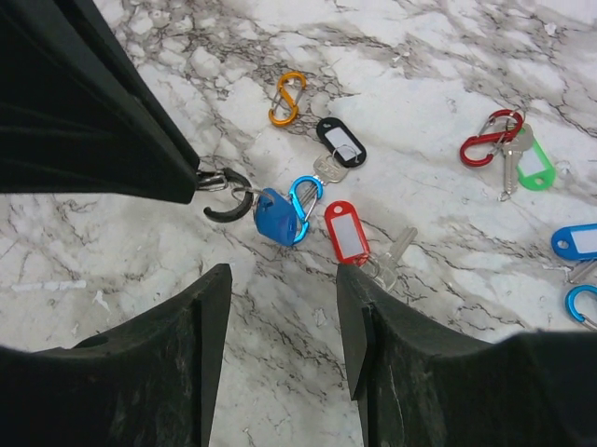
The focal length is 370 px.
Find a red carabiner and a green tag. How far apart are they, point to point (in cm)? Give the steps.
Red carabiner: at (500, 137), depth ~ 24.5 cm
Green tag: at (535, 169), depth ~ 24.2 cm
Offset in the image plane ~ 3.2 cm
Depth offset = 24.5 - 24.2 = 0.3 cm
Straight-line distance = sqrt(offset in the image plane**2 + depth offset**2) = sqrt(3.2**2 + 0.3**2) = 3.2 cm
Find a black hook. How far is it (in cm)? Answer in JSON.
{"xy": [227, 216], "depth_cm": 14.2}
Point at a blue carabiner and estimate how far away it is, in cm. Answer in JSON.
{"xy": [303, 216], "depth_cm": 25.4}
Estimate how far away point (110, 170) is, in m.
0.127
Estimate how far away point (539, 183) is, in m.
0.239
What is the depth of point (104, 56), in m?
0.111
